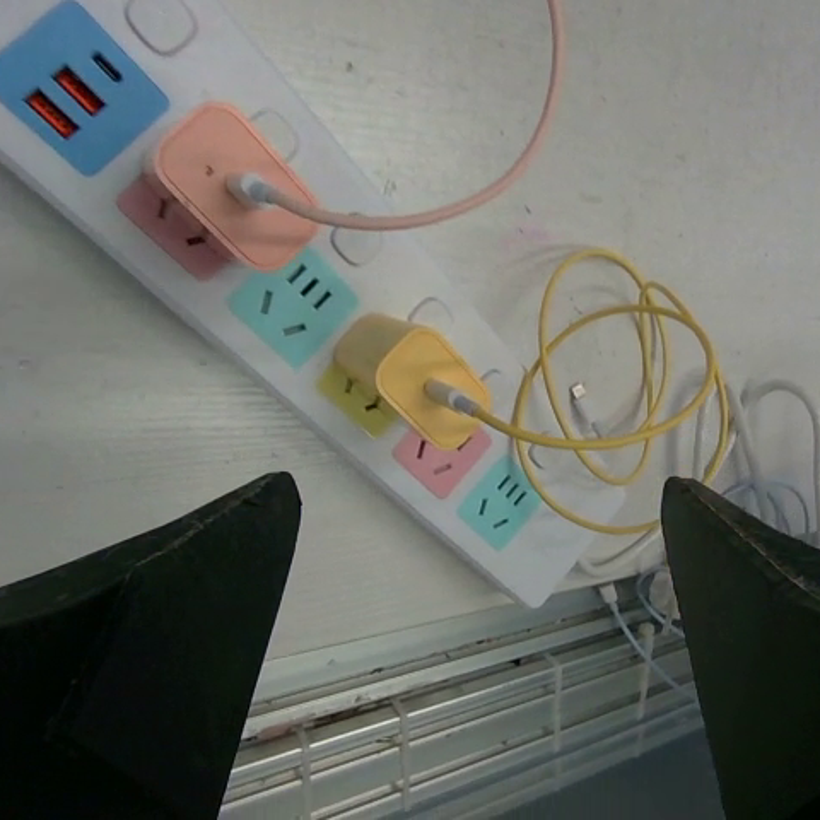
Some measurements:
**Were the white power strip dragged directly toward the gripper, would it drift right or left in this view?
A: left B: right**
B

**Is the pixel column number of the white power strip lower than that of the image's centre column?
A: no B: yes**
B

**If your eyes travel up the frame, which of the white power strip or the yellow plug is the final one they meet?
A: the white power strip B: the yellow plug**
A

